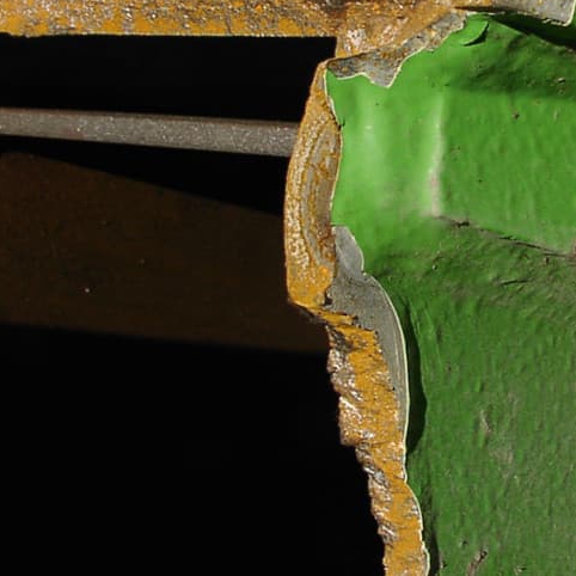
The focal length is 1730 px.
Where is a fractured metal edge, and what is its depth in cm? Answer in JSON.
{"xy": [349, 336], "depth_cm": 91.3}
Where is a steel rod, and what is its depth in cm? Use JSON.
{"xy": [95, 128], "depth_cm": 107.2}
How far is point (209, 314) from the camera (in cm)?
123.8
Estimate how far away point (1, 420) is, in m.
1.198
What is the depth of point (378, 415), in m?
0.917
